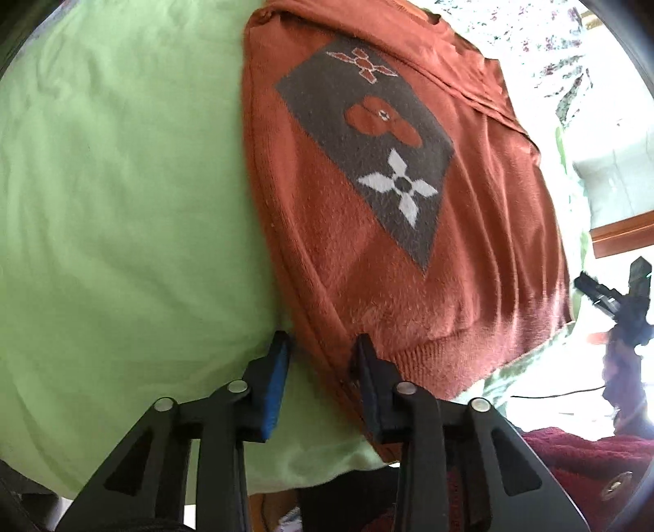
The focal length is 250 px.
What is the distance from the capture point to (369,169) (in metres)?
0.141

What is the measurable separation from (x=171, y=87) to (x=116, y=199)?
0.090m

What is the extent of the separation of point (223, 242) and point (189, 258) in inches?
0.77

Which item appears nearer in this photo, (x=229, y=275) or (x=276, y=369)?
(x=276, y=369)

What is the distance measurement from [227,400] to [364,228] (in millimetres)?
105

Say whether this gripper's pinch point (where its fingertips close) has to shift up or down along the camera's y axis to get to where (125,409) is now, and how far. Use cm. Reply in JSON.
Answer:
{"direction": "down", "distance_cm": 4.0}

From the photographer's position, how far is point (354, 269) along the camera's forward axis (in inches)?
5.03

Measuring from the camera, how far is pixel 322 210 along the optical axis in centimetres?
12.7

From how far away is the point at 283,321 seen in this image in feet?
0.411

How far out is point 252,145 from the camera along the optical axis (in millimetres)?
121

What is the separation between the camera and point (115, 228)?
0.346ft

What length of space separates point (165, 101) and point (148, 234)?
0.320 ft

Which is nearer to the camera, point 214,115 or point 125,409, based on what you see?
point 125,409

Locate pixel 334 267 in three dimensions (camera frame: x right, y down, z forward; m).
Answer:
(0.006, -0.004, 0.124)

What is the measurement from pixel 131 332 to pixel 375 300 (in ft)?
0.428

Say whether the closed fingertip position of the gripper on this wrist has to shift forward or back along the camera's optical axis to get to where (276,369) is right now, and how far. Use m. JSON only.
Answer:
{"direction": "back", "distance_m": 0.044}

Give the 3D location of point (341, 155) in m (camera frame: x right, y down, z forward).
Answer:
(0.012, -0.071, 0.137)

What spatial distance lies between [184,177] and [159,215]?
25mm

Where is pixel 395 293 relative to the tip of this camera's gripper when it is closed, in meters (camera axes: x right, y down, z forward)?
(0.039, -0.025, 0.001)

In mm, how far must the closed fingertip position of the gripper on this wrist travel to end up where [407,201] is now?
98

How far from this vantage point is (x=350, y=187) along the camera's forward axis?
0.134m

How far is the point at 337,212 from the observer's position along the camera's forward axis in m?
0.128

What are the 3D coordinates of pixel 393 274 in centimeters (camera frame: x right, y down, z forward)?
(3.8, -0.1, 13.3)

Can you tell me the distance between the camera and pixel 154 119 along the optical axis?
0.371 feet
